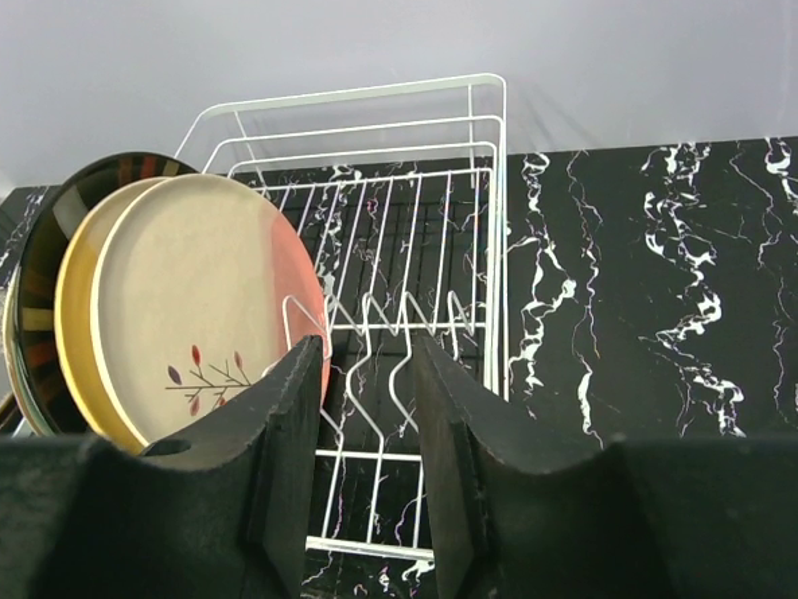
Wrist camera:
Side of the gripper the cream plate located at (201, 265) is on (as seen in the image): left
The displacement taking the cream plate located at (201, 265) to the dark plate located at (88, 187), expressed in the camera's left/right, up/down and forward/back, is 5.8 centimeters left, 4.6 centimeters up and 3.3 centimeters back.
